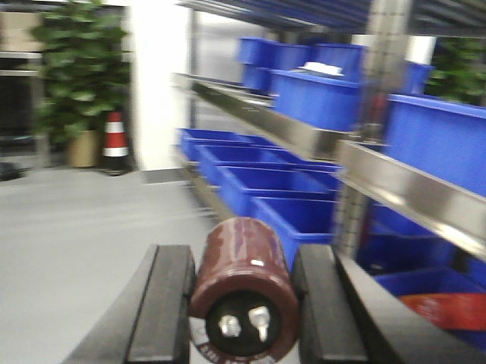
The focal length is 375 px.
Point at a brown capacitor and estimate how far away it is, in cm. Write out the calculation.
Pixel: (244, 291)
Edges: (193, 290), (293, 290)
Size in pixels = 293 − 193 = 100 px
Actual size ≈ 2.6 cm
Distance from the camera = focal length × actual size / size in pixels = 375 × 2.6 / 100 = 9.8 cm
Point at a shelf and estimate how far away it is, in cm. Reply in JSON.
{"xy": [304, 137], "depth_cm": 113.7}
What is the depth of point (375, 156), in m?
0.870
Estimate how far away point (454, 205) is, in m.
0.692
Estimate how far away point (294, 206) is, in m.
1.561
